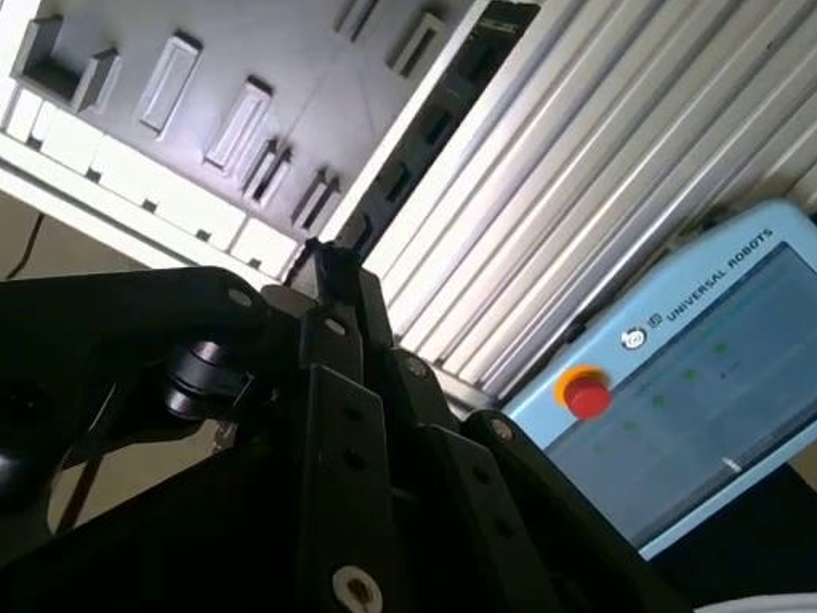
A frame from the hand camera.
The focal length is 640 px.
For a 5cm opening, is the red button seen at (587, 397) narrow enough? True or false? True
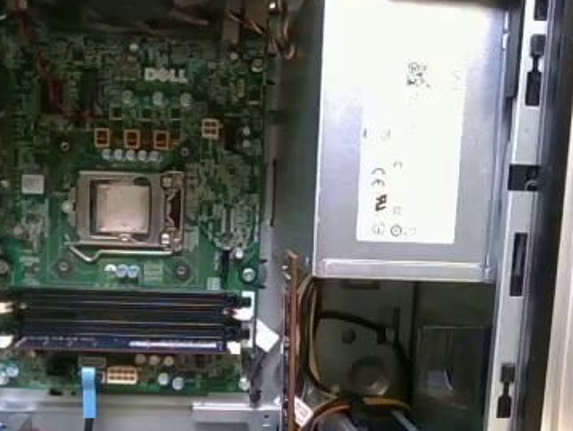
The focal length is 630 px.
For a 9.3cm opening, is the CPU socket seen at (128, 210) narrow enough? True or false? True
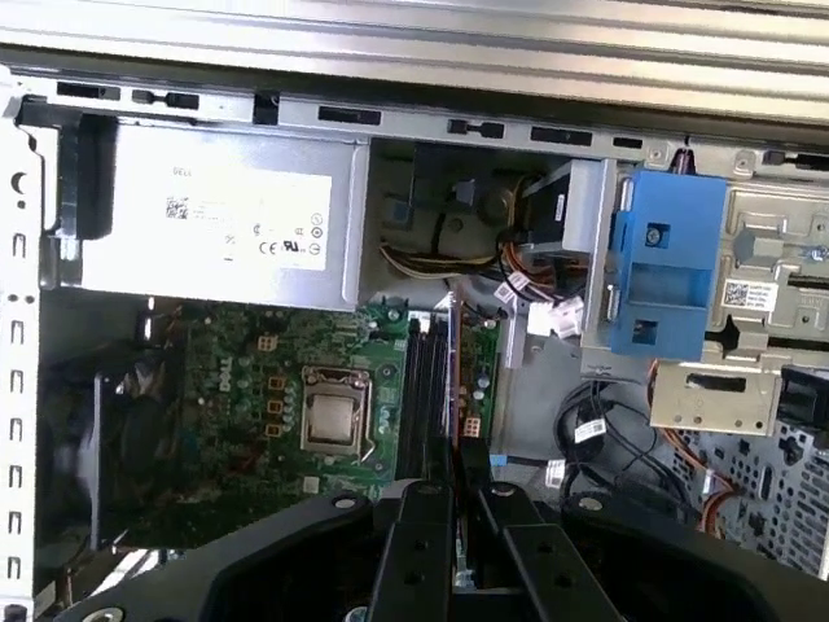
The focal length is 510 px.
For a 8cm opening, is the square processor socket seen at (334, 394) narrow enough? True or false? True
